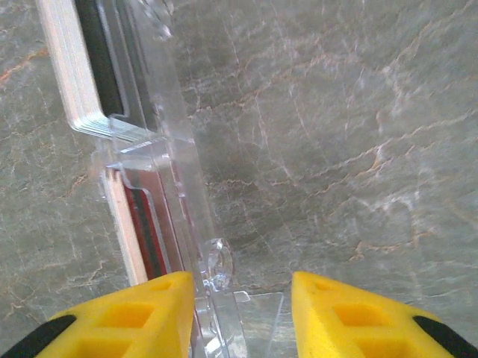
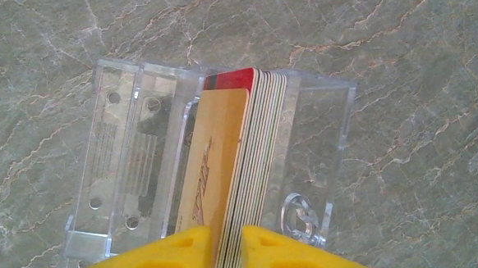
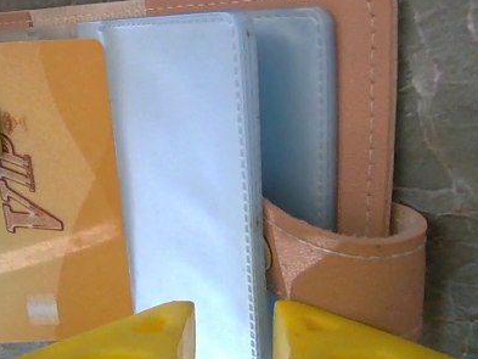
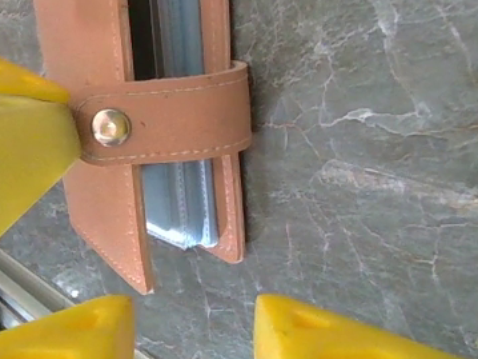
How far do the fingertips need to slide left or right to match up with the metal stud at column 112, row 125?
I'd say 2.0 centimeters to the left.
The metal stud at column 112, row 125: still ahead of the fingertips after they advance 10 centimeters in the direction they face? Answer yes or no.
No
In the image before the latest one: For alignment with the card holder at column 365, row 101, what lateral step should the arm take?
Around 2.4 centimeters to the right.
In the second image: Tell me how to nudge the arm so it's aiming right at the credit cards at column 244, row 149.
Roughly 0.5 centimeters to the right and 2.3 centimeters up.
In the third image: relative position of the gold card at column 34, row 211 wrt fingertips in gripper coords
5.3 centimeters to the left, 0.2 centimeters up and 3.7 centimeters forward to get there.
